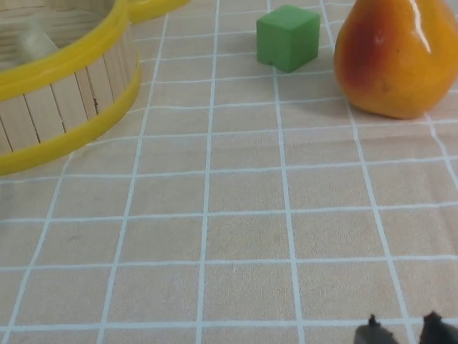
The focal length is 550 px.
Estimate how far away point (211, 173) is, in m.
0.358
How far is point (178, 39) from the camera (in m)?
0.501
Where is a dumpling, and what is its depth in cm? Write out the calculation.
Location: (36, 46)
Edge pixels: (17, 49), (45, 33)
Size in the image = sqrt((45 - 17)**2 + (49 - 33)**2) = 32 px
Real size ~ 2.4 cm
Distance from the camera = focal length * real size / size in the image = 550 * 2.4 / 32 = 41.2 cm
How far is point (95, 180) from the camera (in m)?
0.367
